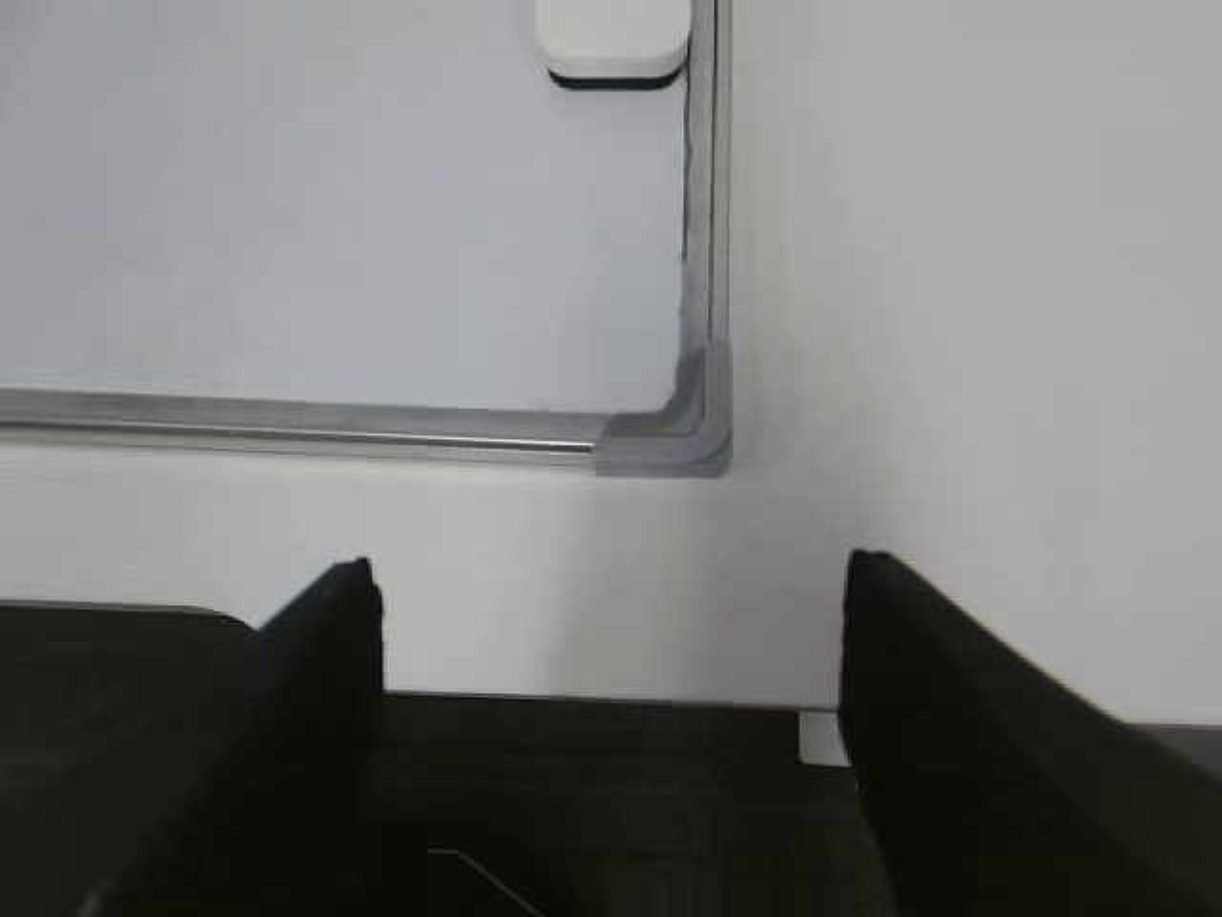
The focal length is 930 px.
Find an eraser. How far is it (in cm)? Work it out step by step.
Location: (600, 42)
Endpoints: (541, 44), (688, 44)
Apparent span = 688 - 541 = 147 px
True span ≈ 5.9 cm
Depth = focal length * true span / apparent span = 930 * 5.9 / 147 = 37.3 cm
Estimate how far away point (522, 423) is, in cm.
32.9
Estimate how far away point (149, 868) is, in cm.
6.4
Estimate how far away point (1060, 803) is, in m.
0.068
